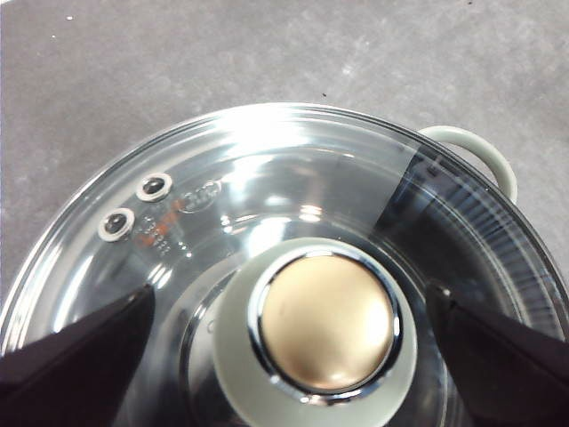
Does aligning the hand with the knob located at (326, 322) involve moving right?
Answer: yes
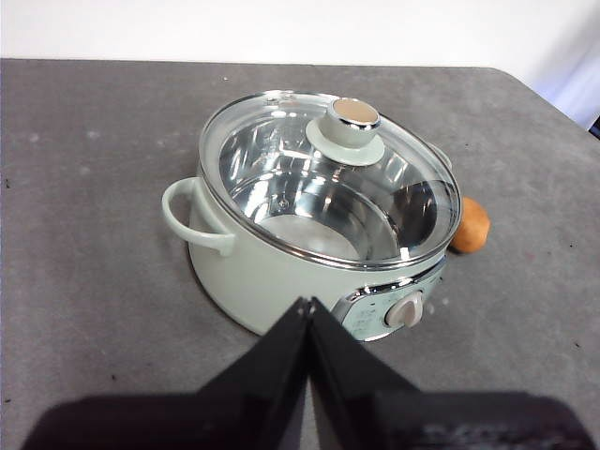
Does aligning the hand with the pot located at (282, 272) involve moving right?
Answer: no
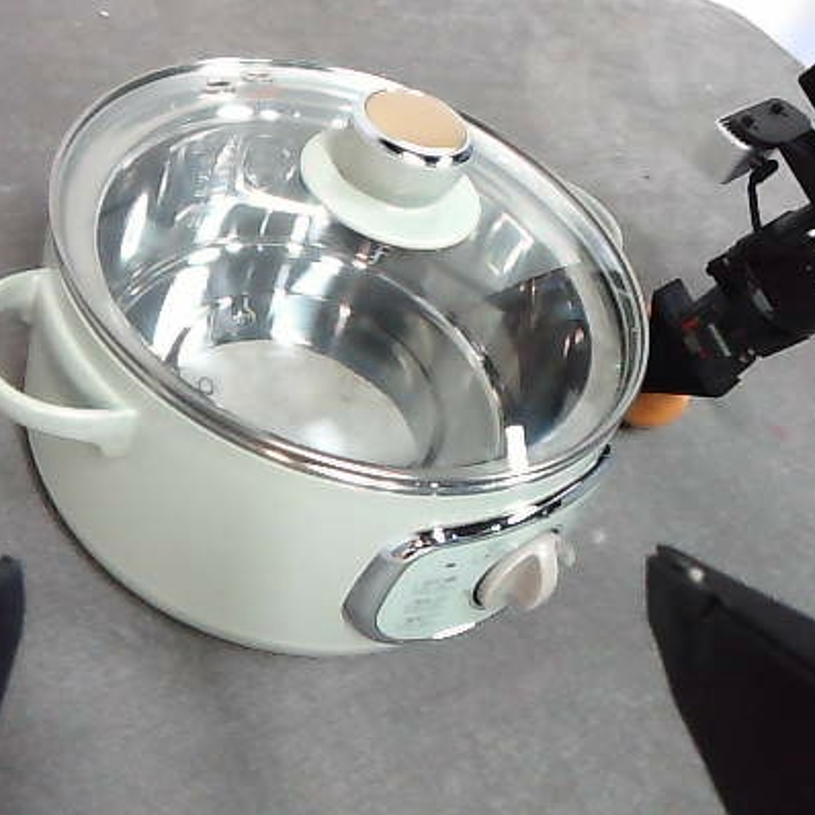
Does aligning the hand with the pot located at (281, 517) involve moving right?
Answer: no
